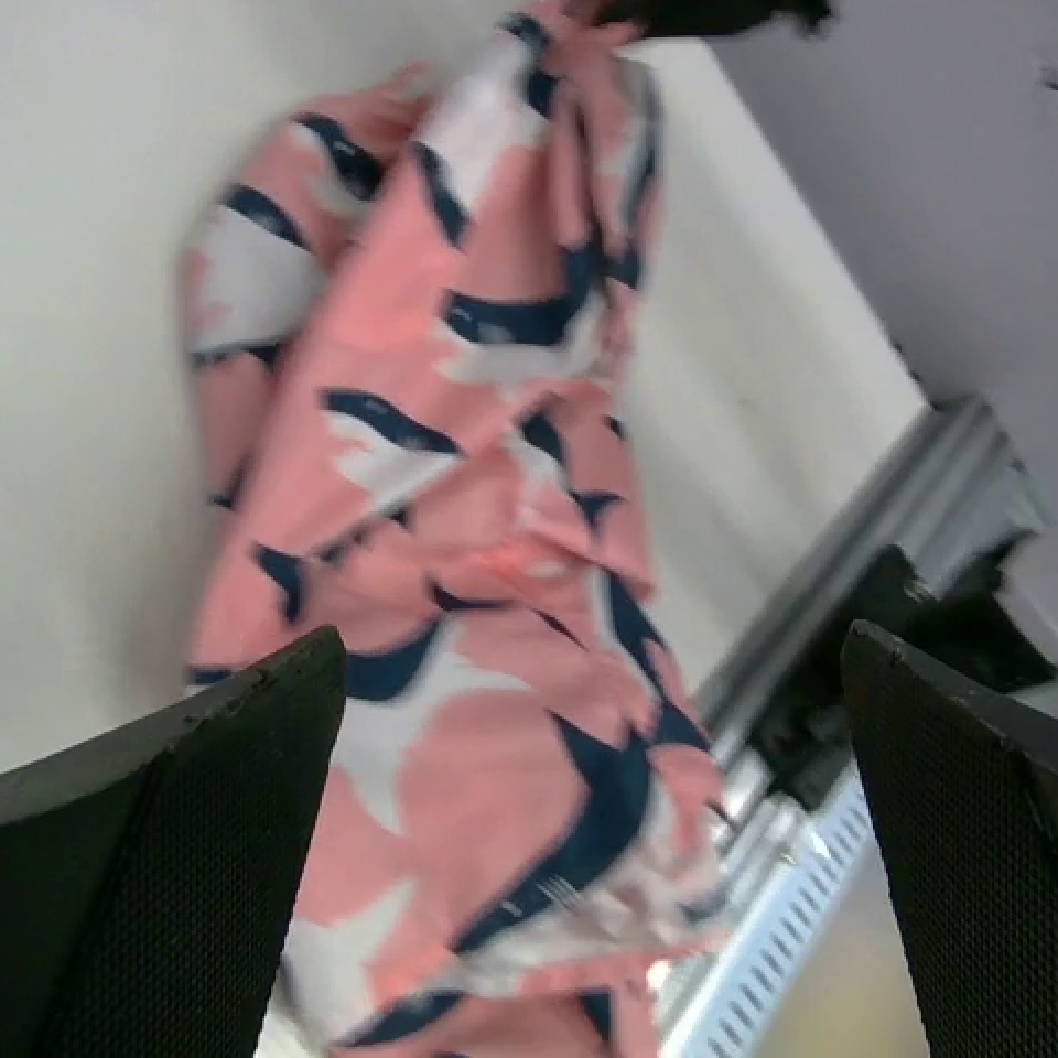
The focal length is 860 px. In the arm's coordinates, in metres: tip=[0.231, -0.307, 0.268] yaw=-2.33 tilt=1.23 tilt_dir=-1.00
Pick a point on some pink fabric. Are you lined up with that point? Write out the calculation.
Pink fabric: pixel (408, 347)
Where the gripper would land if lowered straight down: (246, 719)
Offset right in the image: about 0.039 m
Offset up in the image: about 0.157 m
Image right, in the arm's axes = (cos(yaw), sin(yaw)) = (cos(-2.33), sin(-2.33)) = (-0.688, -0.725)
Image up, in the arm's axes = (-sin(yaw), cos(yaw)) = (0.725, -0.688)
Move = offset right * image right + offset up * image up = 0.039 * (-0.688, -0.725) + 0.157 * (0.725, -0.688) = (0.087, -0.136) m
Target = tip + move = (0.231, -0.307) + (0.087, -0.136) = (0.318, -0.443) m
Length of the move = sqrt(0.087^2 + (-0.136)^2) = 0.161 m
Lined up (within 0.02 m)? 0.161 >= 0.02, so no
